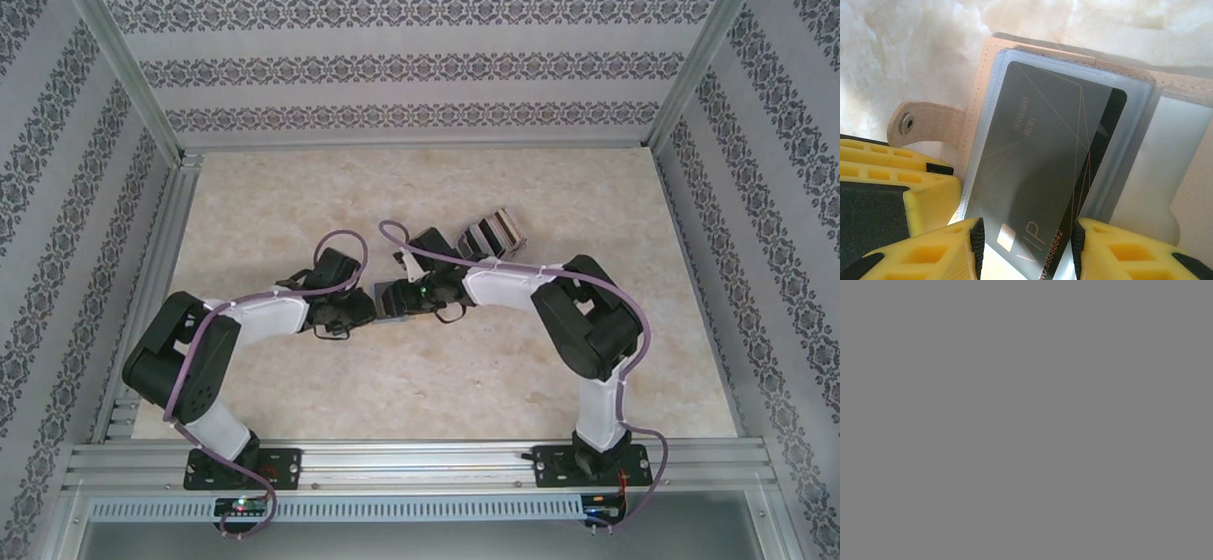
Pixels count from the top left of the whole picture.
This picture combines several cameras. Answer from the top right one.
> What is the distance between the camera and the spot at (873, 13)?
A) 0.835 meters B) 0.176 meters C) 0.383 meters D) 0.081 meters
B
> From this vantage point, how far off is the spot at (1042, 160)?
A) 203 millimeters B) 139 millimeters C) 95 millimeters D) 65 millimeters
C
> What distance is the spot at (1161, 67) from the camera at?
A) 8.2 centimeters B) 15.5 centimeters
A
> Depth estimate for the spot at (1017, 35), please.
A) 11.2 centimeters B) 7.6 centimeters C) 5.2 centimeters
A
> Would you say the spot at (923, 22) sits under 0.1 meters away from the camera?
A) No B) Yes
A
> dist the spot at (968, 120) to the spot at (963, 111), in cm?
0.6 centimeters
